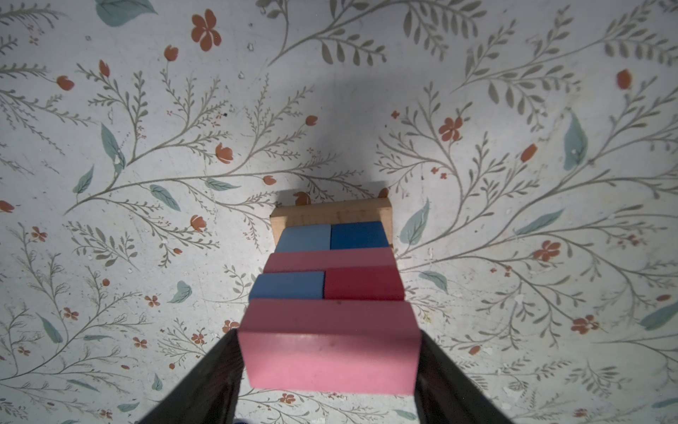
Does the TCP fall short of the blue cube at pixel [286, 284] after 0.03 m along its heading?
Nope

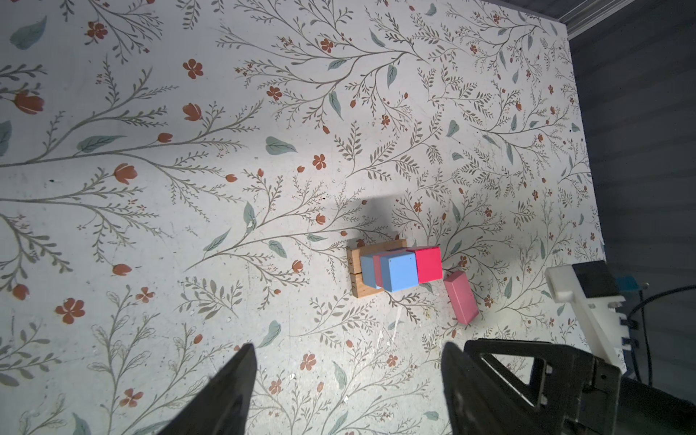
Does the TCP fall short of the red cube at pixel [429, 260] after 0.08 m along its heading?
Yep

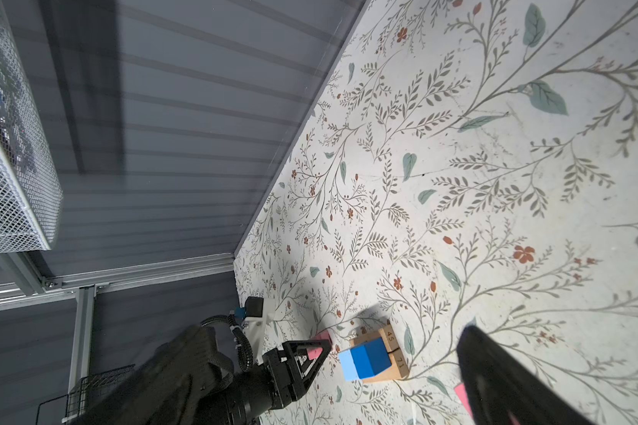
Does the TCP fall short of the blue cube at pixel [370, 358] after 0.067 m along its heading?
Yep

